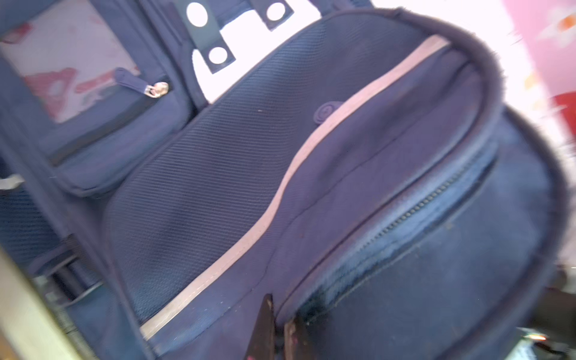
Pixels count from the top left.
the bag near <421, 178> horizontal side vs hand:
Right.
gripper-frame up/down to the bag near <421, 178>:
Up 6.3 cm.
